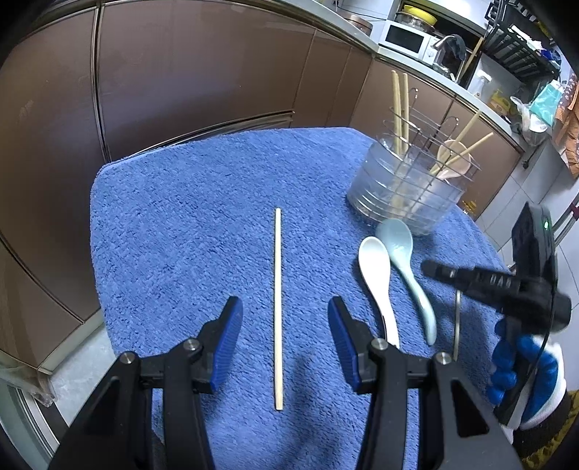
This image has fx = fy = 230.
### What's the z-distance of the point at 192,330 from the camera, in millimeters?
139 mm

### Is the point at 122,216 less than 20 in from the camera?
yes

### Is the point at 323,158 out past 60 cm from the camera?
no

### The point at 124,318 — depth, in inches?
5.0 in

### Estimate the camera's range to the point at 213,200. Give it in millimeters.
233 mm

